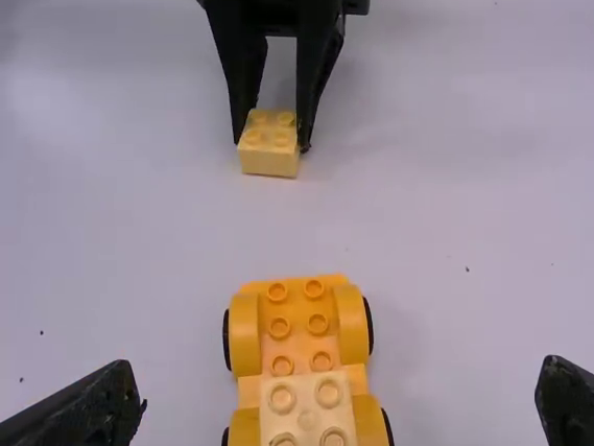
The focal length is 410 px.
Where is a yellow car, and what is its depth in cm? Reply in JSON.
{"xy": [298, 335], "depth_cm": 16.9}
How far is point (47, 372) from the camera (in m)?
0.175
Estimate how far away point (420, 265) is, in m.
0.215
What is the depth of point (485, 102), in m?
0.292
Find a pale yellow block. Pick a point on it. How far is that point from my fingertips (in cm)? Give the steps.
Where the fingertips would meet: at (338, 381), depth ≈ 9.5 cm
Pale yellow block: at (267, 147), depth ≈ 22.6 cm
Ahead = object depth - fingertip depth = 22.6 - 9.5 = 13.1 cm
Right of the fingertips ≈ -3.8 cm
Down from the fingertips ≈ -8.1 cm
Distance = √(ahead² + right² + down²) = √(13.1² + (-3.8)² + (-8.1)²) = 15.9 cm
